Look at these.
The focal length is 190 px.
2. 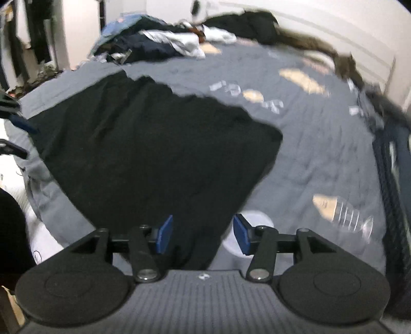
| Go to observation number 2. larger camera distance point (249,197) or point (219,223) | point (249,197) |
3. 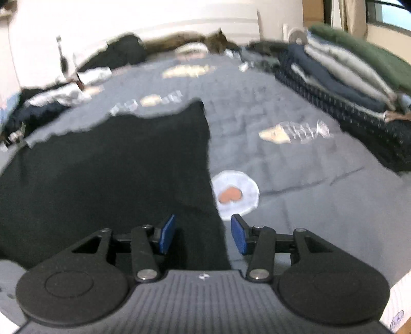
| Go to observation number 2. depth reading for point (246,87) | 0.507m |
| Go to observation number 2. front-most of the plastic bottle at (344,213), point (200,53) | the plastic bottle at (344,213) |
